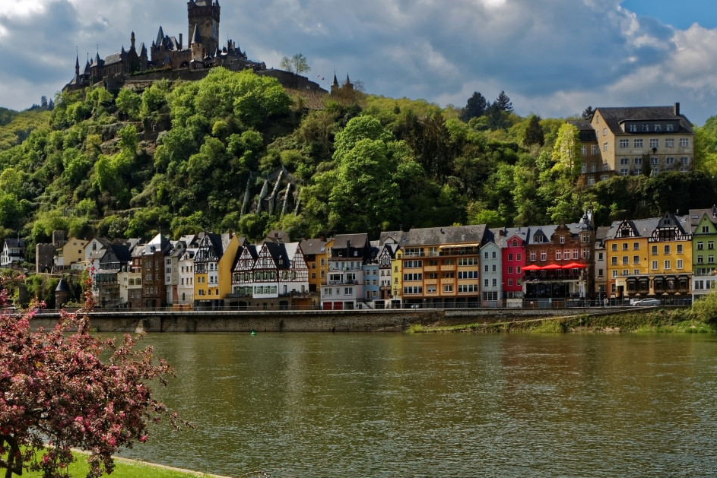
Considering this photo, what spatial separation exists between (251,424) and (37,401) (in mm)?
24433

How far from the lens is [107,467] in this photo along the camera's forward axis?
25.8ft

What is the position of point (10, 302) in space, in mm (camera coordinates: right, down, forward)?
(-4357, 807, 9284)

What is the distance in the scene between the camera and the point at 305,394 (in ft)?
131

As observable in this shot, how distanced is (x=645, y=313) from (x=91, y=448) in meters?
78.7

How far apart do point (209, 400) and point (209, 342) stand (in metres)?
41.0

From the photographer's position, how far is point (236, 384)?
43.2 meters

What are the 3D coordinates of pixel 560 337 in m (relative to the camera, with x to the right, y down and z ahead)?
(18.70, 9.32, 75.58)

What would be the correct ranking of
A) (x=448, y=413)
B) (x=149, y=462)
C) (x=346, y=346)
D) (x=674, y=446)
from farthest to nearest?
(x=346, y=346) > (x=448, y=413) > (x=674, y=446) > (x=149, y=462)

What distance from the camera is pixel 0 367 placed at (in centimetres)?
727

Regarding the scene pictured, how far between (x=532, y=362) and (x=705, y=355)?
490 inches

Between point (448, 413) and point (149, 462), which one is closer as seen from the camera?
point (149, 462)

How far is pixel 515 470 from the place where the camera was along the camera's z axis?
957 inches

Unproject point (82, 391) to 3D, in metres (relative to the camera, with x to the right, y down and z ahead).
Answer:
(-2.79, 1.55, 7.59)

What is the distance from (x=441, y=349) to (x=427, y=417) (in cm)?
3275

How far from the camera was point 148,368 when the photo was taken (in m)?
8.78

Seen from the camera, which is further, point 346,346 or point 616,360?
point 346,346

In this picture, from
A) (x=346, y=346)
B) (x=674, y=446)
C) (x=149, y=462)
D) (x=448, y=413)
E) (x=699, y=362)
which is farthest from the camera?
(x=346, y=346)

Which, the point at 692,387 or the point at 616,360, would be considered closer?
the point at 692,387

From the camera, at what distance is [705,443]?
28.8 m

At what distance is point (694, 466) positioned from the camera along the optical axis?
25.5 metres

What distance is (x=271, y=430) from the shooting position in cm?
2982

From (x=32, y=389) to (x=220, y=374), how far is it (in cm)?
4233
